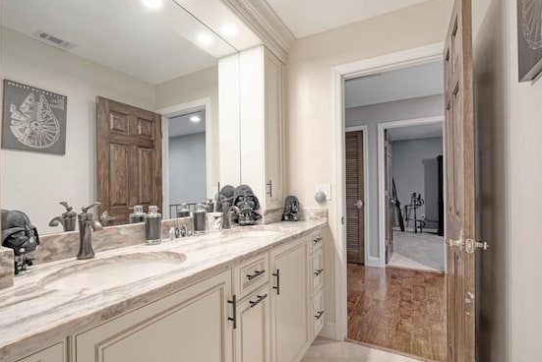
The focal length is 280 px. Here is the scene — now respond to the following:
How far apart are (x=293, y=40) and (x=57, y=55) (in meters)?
1.86

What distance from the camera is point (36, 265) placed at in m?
0.97

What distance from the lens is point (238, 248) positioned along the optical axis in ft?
4.17

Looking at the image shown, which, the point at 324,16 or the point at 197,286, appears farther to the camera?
the point at 324,16

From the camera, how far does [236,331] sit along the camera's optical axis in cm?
110

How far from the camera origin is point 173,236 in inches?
61.0

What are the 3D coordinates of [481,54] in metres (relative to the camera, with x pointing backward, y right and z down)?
(-1.55, 1.15, -0.69)

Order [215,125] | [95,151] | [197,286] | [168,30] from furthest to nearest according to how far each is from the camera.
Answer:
[215,125] > [168,30] > [95,151] > [197,286]

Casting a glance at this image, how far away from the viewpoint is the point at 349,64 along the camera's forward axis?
2253 millimetres

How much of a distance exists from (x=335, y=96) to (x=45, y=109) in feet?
6.25

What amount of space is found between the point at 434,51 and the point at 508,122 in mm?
1083

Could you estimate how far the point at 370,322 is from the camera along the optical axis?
94.6 inches

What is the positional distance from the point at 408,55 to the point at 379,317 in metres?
2.19

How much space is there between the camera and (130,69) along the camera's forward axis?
1477 millimetres

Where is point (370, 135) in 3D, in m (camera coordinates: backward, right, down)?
(-4.22, 1.50, -0.69)

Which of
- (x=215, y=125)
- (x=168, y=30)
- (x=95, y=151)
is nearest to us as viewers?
(x=95, y=151)

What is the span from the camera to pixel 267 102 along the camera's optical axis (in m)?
2.24

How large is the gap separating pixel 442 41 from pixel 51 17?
2279mm

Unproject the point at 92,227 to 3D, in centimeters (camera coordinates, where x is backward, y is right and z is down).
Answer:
(-109, -72, 19)

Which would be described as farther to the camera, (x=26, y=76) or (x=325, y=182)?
(x=325, y=182)

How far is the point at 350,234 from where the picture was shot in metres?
4.24

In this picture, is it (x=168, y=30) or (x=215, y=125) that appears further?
(x=215, y=125)

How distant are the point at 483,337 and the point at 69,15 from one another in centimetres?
264
